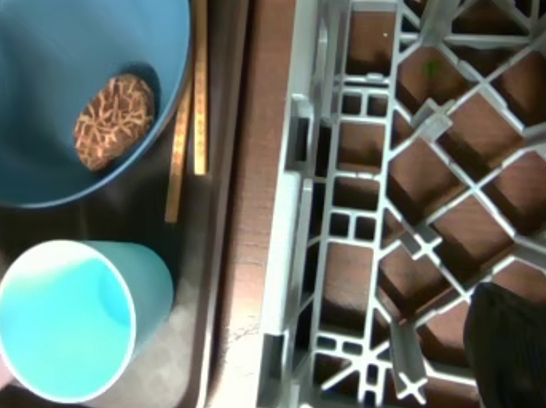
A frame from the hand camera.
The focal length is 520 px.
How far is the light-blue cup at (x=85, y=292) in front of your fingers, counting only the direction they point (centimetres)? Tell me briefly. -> Looks like 17.8 centimeters.
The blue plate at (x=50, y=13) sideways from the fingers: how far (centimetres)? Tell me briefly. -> For the blue plate: 10.9 centimeters to the left.
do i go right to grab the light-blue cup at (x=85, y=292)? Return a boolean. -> false
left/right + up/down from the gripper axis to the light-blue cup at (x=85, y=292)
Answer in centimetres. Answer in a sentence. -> The gripper should go 7.3 centimeters to the left and 14.5 centimeters down.
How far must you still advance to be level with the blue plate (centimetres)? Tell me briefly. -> 29.4 centimeters along the approach axis.
